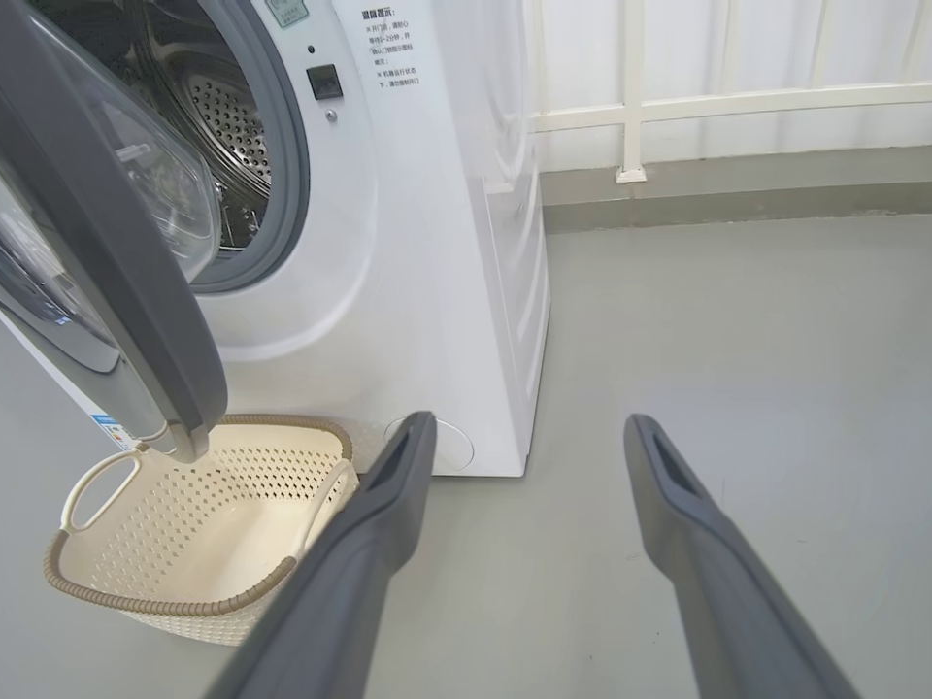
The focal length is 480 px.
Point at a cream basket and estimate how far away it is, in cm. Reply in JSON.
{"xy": [185, 525], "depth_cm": 56.8}
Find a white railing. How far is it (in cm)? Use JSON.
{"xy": [769, 98], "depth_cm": 98.9}
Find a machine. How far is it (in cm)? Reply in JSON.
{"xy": [439, 273], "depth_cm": 40.0}
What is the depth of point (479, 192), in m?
0.380
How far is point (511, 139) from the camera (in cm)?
49.7
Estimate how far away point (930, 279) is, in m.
0.818
